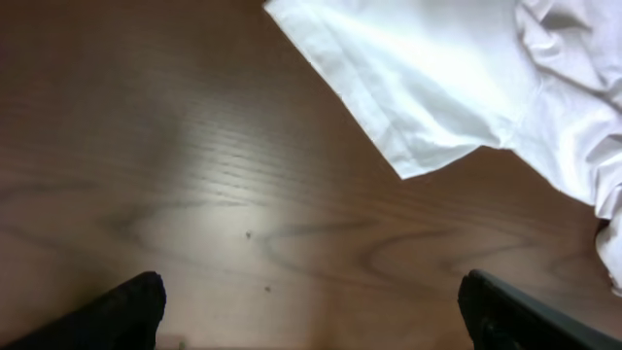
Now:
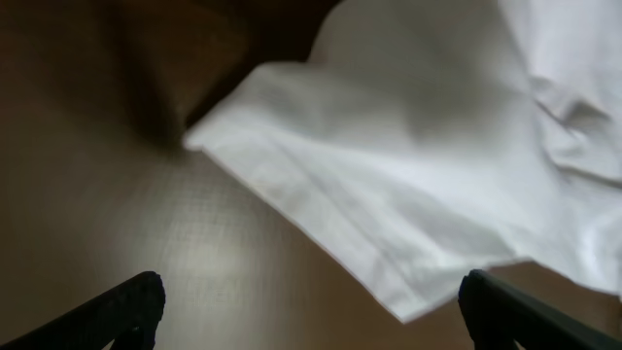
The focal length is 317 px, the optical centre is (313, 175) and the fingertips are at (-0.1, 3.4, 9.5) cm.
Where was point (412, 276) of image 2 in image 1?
[413, 145]
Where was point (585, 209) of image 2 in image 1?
[561, 110]
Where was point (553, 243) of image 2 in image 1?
[532, 138]
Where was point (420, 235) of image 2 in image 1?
[422, 112]
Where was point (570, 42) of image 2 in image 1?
out of view
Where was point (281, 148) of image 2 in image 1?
[325, 24]
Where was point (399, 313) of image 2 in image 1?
[400, 171]
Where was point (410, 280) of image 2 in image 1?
[411, 147]
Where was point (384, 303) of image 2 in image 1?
[389, 161]
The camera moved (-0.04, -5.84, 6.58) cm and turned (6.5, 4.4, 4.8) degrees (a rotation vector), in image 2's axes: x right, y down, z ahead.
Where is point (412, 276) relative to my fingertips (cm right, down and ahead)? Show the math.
In image 1: (413, 145)
Lens distortion: small
Without the rotation = (413, 145) rotated by (-6.5, -4.4, -4.8) degrees = (385, 174)
Parallax in y = 174 - 276 = -102 px
Pixels from centre = 174 - 175 = -1 px
Depth = (focal length × move down - pixels from centre × move ahead) / parallax = (317 × (-5.84) - (-1) × 6.58) / (-102) = (-1851.28 - (-6.58)) / (-102) = -1844.7 / (-102) = 18.1 cm
Right of the camera = (x - centre x) × depth / focal length = (412 - 313) × 18.1 / 317 = 5.7 cm
Down from the camera = (y - centre y) × depth / focal length = (276 - 175) × 18.1 / 317 = 5.8 cm
From the fingertips = (right, down, depth) - fingertips = (5.7, 5.8, 18.1) - (-0.1, 3.4, 9.5) = (5.8, 2.4, 8.6) cm
Would closing now pinch that exact spot? no
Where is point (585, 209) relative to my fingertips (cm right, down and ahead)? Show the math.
In image 1: (561, 110)
Lens distortion: small
Without the rotation = (561, 110) rotated by (-6.5, -4.4, -4.8) degrees = (515, 131)
Parallax in y = 131 - 209 = -78 px
Pixels from centre = 131 - 175 = -44 px
Depth = (focal length × move down - pixels from centre × move ahead) / parallax = (317 × (-5.84) - (-44) × 6.58) / (-78) = (-1851.28 - (-289.52)) / (-78) = -1561.76 / (-78) = 20.0 cm
Right of the camera ≈ 17.4 cm
Down from the camera ≈ 2.2 cm
From the fingertips = (right, down, depth) - fingertips = (17.4, 2.2, 20.0) - (-0.1, 3.4, 9.5) = (17.5, -1.2, 10.5) cm
Would closing now pinch that exact spot? no
